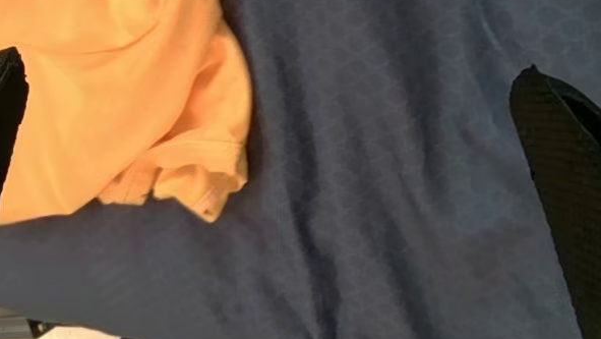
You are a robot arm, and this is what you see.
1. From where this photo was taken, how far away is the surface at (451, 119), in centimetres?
About 25.3cm.
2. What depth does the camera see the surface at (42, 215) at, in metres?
About 0.360m.
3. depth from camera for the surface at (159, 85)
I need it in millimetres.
About 280mm.
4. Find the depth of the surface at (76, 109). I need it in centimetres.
About 32.4cm.
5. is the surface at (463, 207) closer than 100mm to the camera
No.
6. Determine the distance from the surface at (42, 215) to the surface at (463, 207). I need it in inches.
About 9.1in.
